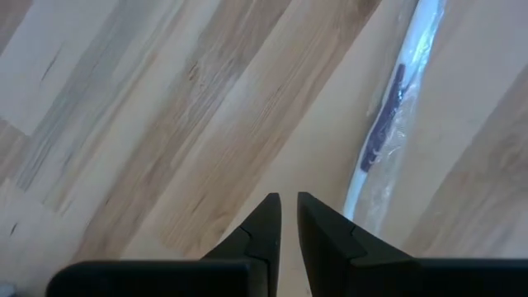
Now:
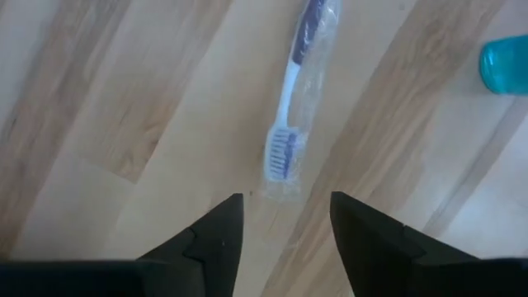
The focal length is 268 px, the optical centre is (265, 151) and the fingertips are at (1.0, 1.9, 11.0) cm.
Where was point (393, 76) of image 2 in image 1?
[465, 187]
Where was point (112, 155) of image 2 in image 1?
[182, 239]
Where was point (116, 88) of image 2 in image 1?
[196, 177]
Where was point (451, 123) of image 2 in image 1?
out of view
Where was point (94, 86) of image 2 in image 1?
[178, 173]
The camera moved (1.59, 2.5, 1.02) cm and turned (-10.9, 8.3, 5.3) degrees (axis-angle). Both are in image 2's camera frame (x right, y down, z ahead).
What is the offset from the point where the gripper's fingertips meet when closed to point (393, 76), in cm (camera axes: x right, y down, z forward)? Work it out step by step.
In image 1: (465, 187)
Lens distortion: small
Without the rotation = (465, 187) rotated by (10.9, -8.3, -5.3) degrees = (410, 120)
Disparity in y = 120 - 76 = 44 px
Pixels from centre = 120 - 151 = -31 px
Depth = (focal length * move down - pixels from centre * move ahead) / disparity = (268 * 2.5 - (-31) * 1.02) / 44 = (670 - (-31.62)) / 44 = 701.62 / 44 = 15.9 cm
Right of the camera = (x - centre x) * depth / focal length = (393 - 265) * 15.9 / 268 = 7.6 cm
Down from the camera = (y - centre y) * depth / focal length = (76 - 151) * 15.9 / 268 = -4.4 cm
Offset = (right, down, depth) - fingertips = (7.6, -4.4, 15.9) - (1.0, 1.9, 11.0) = (6.6, -6.3, 4.9) cm
Is that point where the fingertips would close? no
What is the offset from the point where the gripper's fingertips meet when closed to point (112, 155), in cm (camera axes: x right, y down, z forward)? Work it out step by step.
In image 1: (182, 239)
Lens distortion: small
Without the rotation = (182, 239) rotated by (10.9, -8.3, -5.3) degrees = (149, 197)
Disparity in y = 197 - 155 = 42 px
Pixels from centre = 197 - 151 = 46 px
Depth = (focal length * move down - pixels from centre * move ahead) / disparity = (268 * 2.5 - 46 * 1.02) / 42 = (670 - 46.92) / 42 = 623.08 / 42 = 14.8 cm
Right of the camera = (x - centre x) * depth / focal length = (112 - 265) * 14.8 / 268 = -8.4 cm
Down from the camera = (y - centre y) * depth / focal length = (155 - 151) * 14.8 / 268 = 0.2 cm
Offset = (right, down, depth) - fingertips = (-8.4, 0.2, 14.8) - (1.0, 1.9, 11.0) = (-9.4, -1.7, 3.8) cm
Is that point where the fingertips would close? no
